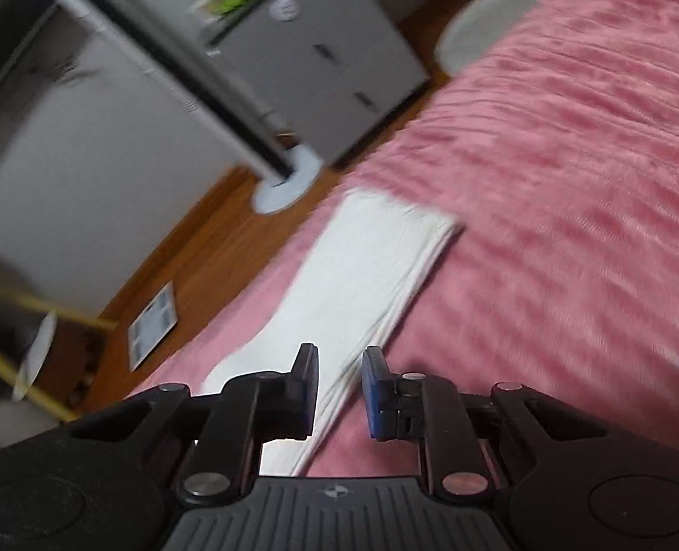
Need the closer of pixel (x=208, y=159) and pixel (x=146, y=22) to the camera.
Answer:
pixel (x=146, y=22)
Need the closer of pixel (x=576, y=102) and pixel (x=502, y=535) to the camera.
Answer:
pixel (x=502, y=535)
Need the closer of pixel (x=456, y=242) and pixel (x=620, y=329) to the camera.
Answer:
pixel (x=620, y=329)
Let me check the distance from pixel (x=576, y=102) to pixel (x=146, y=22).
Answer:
approx. 131.8 cm
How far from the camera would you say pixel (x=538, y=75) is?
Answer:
approx. 21.6 cm
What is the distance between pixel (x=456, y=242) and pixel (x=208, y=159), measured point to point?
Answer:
approx. 147.7 cm
